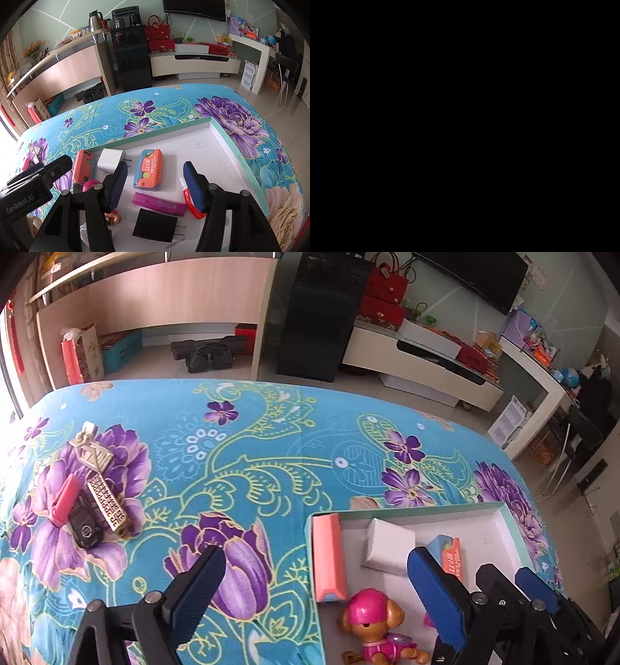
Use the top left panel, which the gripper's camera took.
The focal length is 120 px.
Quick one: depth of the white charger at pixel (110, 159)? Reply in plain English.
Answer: The camera is 0.195 m from the white charger at pixel (110, 159).
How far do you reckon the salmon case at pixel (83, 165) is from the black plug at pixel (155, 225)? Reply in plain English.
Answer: Roughly 0.157 m in a straight line.
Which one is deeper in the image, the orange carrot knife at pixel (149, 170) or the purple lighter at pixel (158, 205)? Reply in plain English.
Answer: The orange carrot knife is farther.
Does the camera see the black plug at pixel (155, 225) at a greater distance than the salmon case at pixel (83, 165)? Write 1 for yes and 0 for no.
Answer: 0
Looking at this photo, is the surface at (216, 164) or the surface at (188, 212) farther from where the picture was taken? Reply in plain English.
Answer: The surface at (216, 164) is the farther one.
